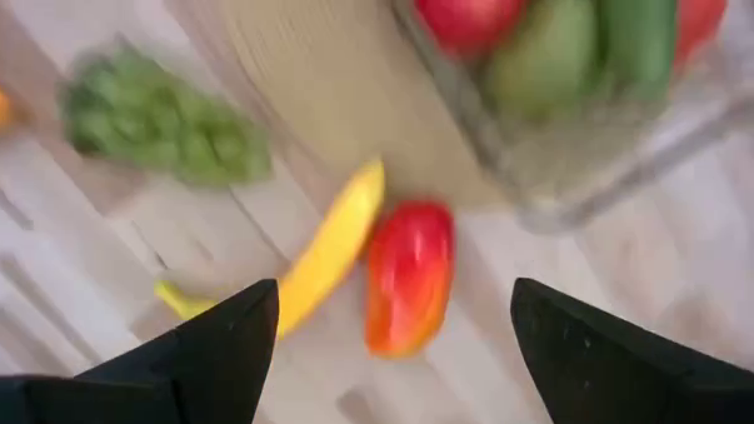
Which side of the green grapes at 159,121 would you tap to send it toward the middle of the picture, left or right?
left
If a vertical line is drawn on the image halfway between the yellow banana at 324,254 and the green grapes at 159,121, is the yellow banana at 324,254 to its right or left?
right
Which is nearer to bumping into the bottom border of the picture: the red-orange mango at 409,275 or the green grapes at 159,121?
the red-orange mango
